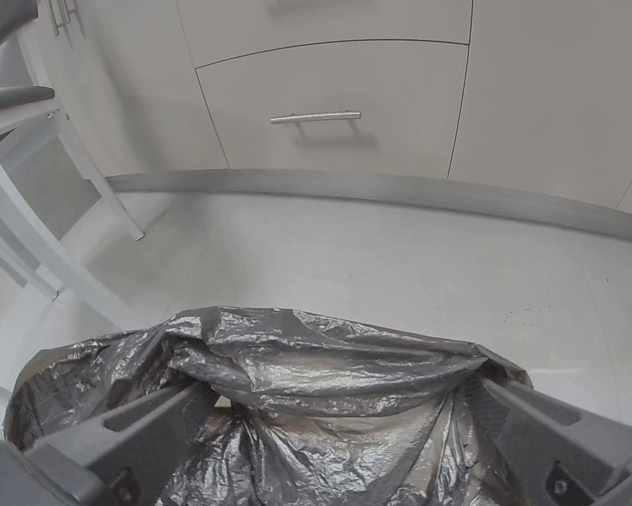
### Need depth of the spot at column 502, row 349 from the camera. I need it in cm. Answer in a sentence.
The scene depth at the spot at column 502, row 349 is 29.0 cm.

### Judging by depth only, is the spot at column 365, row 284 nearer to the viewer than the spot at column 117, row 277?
yep

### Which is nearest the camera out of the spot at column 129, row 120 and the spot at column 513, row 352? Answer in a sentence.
Comparing the spot at column 129, row 120 and the spot at column 513, row 352, the smaller distance from the camera belongs to the spot at column 513, row 352.

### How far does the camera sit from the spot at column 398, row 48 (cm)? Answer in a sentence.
The camera is separated from the spot at column 398, row 48 by 26.3 cm.

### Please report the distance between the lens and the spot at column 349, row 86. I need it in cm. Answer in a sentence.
The spot at column 349, row 86 is at a depth of 32.8 cm.

